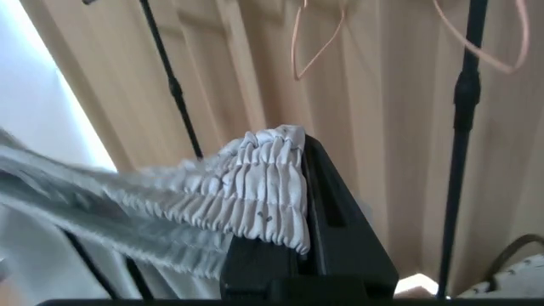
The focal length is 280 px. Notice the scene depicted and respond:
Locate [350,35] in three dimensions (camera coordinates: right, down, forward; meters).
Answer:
(0.181, -0.264, 0.611)

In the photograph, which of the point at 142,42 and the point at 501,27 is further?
the point at 142,42

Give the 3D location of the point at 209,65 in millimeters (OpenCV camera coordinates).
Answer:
(-169, -246, 769)

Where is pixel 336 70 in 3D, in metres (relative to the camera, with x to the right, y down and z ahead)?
(0.158, -0.199, 0.655)

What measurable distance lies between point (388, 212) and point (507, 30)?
54.0cm

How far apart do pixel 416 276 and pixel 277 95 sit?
765 millimetres

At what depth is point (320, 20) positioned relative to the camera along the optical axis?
61.0cm

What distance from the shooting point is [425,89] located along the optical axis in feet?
1.950

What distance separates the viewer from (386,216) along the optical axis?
85.0 centimetres

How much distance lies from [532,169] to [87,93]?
147.6 centimetres

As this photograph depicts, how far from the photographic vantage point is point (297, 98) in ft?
2.499

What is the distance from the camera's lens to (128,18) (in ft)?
2.651

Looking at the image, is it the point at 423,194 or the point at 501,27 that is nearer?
the point at 501,27

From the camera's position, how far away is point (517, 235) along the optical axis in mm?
582

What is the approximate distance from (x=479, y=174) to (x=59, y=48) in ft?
4.680

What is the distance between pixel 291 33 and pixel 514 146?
1.832 ft

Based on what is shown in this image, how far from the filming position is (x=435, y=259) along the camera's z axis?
849 mm

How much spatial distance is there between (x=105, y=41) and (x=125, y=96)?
20.6 centimetres

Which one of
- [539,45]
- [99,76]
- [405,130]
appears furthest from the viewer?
[99,76]

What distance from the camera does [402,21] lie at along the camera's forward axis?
0.549 m

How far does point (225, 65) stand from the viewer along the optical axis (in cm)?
78.0

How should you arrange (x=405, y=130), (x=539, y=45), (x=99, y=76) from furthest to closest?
(x=99, y=76) > (x=405, y=130) > (x=539, y=45)

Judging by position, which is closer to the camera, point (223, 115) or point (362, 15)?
point (362, 15)
